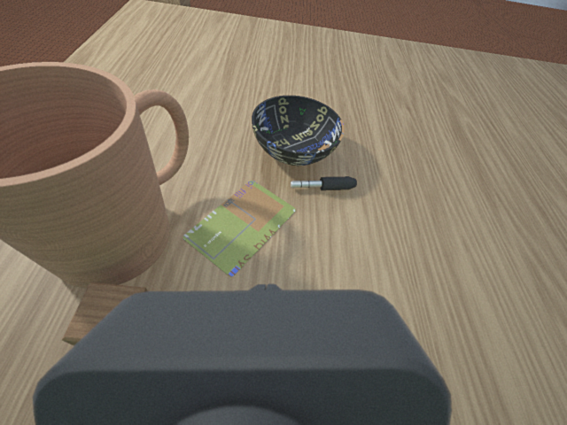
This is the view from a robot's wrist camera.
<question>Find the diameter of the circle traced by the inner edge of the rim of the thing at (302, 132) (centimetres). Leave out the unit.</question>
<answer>8.7</answer>
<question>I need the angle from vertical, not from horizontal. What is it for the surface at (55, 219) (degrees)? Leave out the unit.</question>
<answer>2</answer>
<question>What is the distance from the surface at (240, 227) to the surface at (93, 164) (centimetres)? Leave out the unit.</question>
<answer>13.0</answer>
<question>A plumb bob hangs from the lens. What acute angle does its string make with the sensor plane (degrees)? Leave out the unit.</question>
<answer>53</answer>
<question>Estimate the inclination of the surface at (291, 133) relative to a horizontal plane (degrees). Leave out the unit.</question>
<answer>0</answer>
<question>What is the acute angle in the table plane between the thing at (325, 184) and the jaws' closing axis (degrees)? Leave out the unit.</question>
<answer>8</answer>
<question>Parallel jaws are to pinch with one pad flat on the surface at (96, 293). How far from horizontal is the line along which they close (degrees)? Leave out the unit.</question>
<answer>90</answer>
